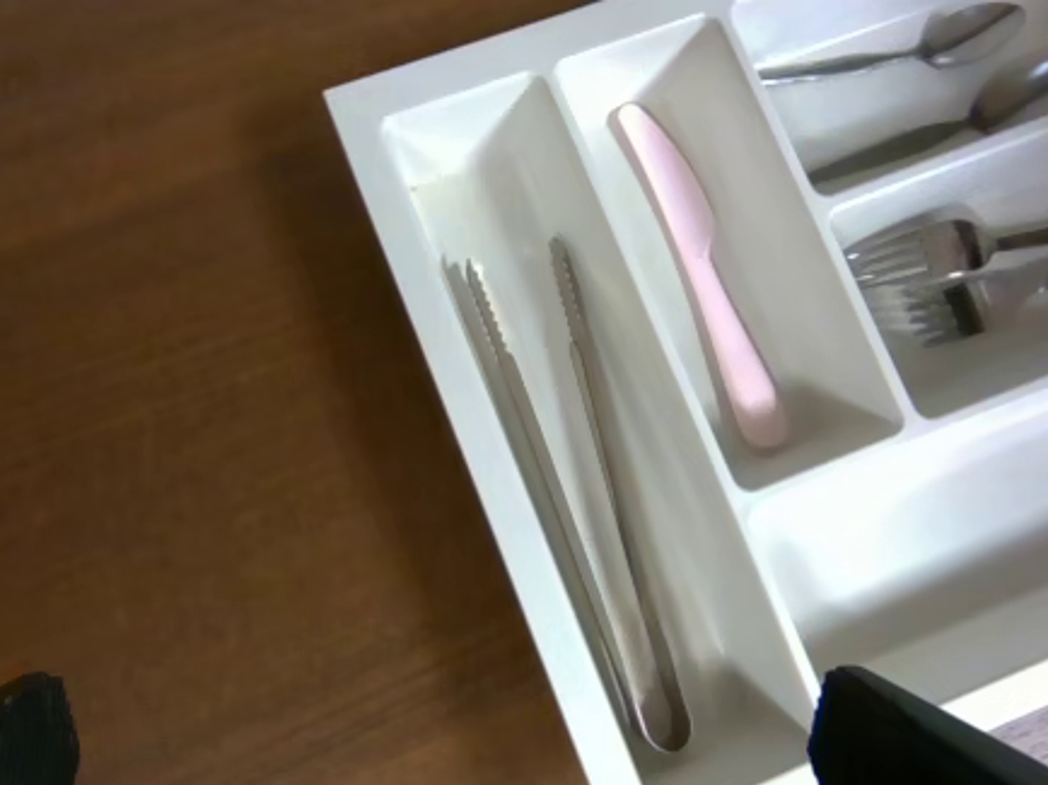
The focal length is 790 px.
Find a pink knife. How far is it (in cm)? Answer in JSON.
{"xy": [674, 192], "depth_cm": 37.1}
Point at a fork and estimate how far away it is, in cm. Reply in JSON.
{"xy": [942, 249], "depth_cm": 36.4}
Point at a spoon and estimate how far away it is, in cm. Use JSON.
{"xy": [1017, 85], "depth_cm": 37.9}
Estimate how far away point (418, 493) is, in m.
0.353
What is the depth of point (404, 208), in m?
0.321
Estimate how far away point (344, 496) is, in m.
0.352
